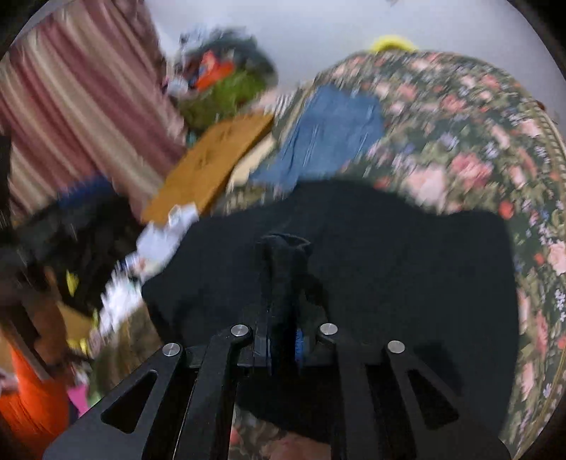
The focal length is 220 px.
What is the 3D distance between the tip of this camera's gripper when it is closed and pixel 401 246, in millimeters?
97

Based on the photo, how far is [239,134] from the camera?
0.682 metres

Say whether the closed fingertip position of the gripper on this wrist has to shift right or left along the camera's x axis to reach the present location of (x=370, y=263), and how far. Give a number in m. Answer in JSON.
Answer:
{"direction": "right", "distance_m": 0.066}

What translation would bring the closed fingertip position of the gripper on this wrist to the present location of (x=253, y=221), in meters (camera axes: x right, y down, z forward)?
(-0.032, -0.053, 0.149)

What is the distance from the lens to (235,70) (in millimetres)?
1209

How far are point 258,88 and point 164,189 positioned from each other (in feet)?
3.943

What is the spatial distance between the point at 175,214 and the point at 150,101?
57.47 inches

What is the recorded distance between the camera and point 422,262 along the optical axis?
13.1 centimetres

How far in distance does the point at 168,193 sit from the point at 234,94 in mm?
997

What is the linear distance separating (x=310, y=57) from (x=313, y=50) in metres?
0.066

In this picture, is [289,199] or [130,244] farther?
[130,244]

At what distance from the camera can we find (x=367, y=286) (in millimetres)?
138

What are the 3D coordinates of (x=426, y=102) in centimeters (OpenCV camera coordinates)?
(33.1, -29.7, 33.6)

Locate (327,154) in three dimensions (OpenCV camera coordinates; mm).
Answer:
(102, -166, 419)

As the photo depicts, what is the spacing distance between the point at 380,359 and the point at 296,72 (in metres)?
1.723

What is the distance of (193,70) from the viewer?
1.252 m

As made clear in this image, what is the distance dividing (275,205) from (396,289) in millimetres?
190

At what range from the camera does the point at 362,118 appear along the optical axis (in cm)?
42.1

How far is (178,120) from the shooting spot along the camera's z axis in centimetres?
150.1

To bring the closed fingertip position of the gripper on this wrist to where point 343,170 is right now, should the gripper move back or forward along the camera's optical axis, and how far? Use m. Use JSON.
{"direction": "forward", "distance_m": 0.153}

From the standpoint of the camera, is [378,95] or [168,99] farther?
[168,99]

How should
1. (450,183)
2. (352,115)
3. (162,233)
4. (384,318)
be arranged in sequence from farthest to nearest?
(162,233), (352,115), (450,183), (384,318)

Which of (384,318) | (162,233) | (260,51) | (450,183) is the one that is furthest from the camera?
(260,51)

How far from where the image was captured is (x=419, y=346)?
0.318 feet

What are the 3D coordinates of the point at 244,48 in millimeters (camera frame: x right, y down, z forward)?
(-230, -1289, 1084)

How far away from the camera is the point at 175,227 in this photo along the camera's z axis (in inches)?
18.93
